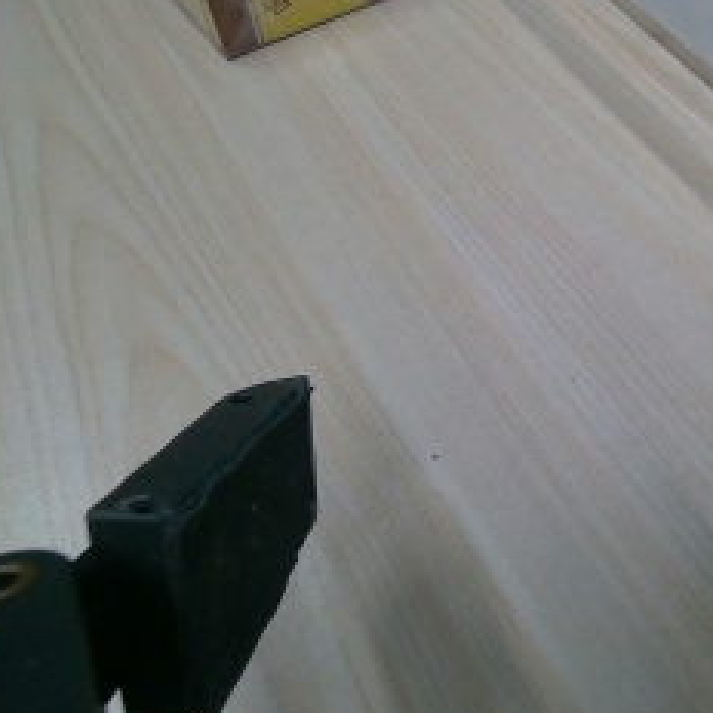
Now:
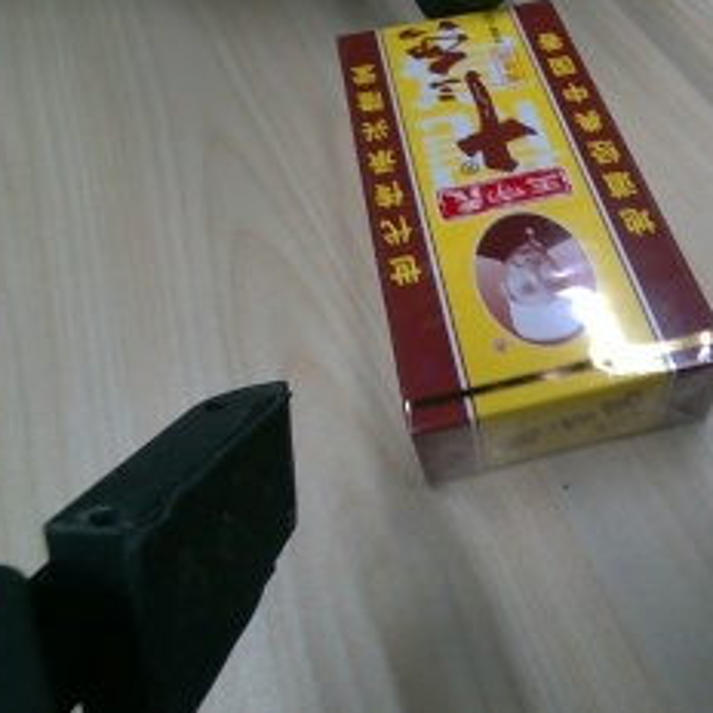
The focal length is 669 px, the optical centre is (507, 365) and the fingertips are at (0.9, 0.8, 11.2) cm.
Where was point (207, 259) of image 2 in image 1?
[43, 254]
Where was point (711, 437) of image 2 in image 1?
[581, 398]
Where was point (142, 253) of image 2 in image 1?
out of view
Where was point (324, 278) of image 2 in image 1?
[176, 266]
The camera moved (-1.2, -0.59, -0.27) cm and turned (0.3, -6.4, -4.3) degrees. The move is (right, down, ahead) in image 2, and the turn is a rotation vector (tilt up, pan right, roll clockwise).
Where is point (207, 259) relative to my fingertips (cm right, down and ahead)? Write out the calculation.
Same point in image 1: (43, 254)
Lens distortion: small
With the camera's turn undone = (43, 254) rotated by (-0.3, 6.4, 4.3) degrees = (155, 235)
Parallax in x = 155 − 207 = -52 px
Pixels from centre = 155 − 507 = -352 px
Depth = (focal length × move right − pixels from centre × move ahead) / parallax = (669 × (-1.2) − (-352) × (-0.27)) / (-52) = (-802.8 − 95.04) / (-52) = -897.84 / (-52) = 17.3 cm
Right of the camera = (x − centre x) × depth / focal length = (207 − 507) × 17.3 / 669 = -7.8 cm
Down from the camera = (y − centre y) × depth / focal length = (259 − 365) × 17.3 / 669 = -2.7 cm
Offset = (right, down, depth) − fingertips = (-7.8, -2.7, 17.3) − (0.9, 0.8, 11.2) = (-8.7, -3.5, 6.1) cm
Between the fingers? no
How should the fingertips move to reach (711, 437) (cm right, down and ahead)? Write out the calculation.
Same point in image 1: (581, 398)
Lens distortion: small
With the camera's turn undone = (581, 398) rotated by (-0.3, 6.4, 4.3) degrees = (655, 411)
Parallax in x = 655 − 711 = -56 px
Pixels from centre = 655 − 507 = 148 px
Depth = (focal length × move right − pixels from centre × move ahead) / parallax = (669 × (-1.2) − 148 × (-0.27)) / (-56) = (-802.8 − (-39.96)) / (-56) = -762.84 / (-56) = 13.6 cm
Right of the camera = (x − centre x) × depth / focal length = (711 − 507) × 13.6 / 669 = 4.1 cm
Down from the camera = (y − centre y) × depth / focal length = (437 − 365) × 13.6 / 669 = 1.5 cm
Offset = (right, down, depth) − fingertips = (4.1, 1.5, 13.6) − (0.9, 0.8, 11.2) = (3.2, 0.7, 2.4) cm
Between the fingers? no
